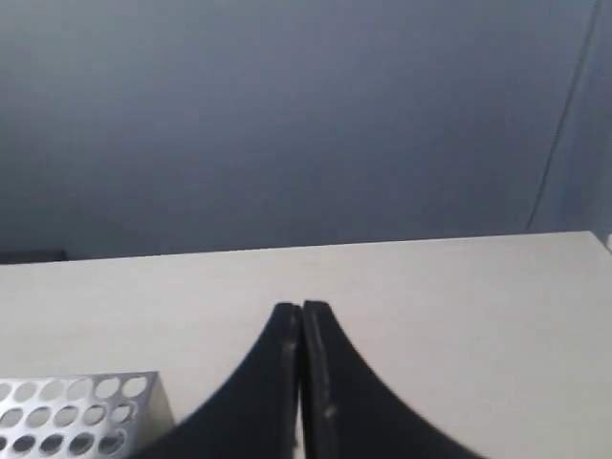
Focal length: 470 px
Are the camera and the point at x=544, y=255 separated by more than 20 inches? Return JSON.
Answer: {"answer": true}
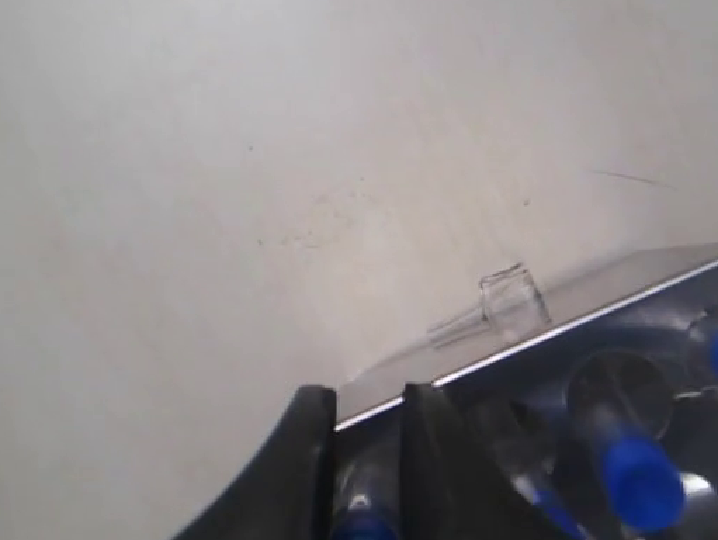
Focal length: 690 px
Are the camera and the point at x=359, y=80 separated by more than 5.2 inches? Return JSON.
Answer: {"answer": true}
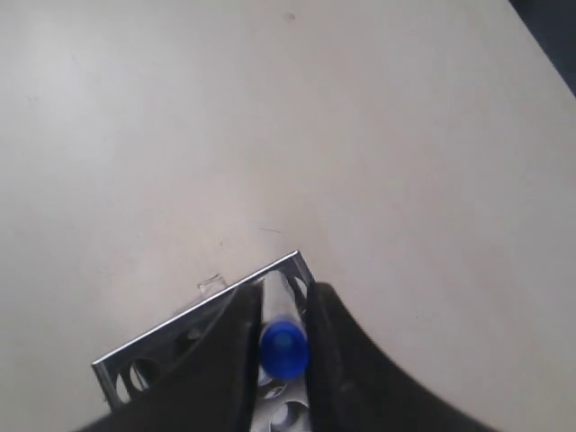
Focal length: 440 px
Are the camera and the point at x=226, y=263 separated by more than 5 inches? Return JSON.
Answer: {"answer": true}
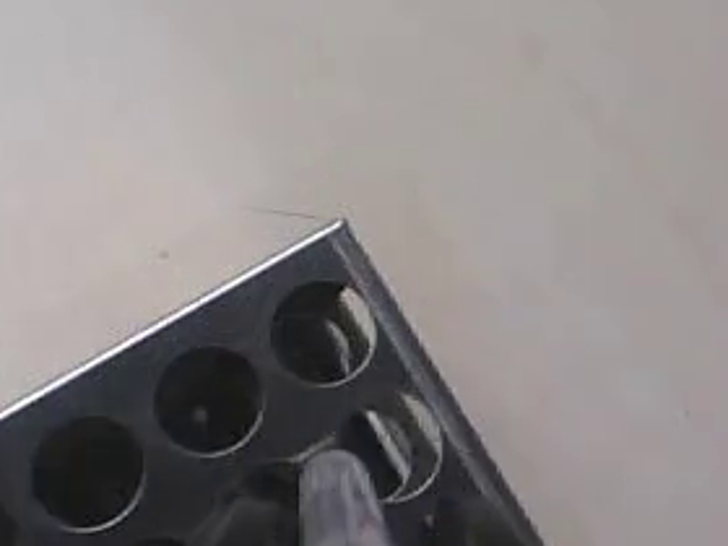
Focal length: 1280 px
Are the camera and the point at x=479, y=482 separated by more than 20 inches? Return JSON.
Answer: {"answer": false}
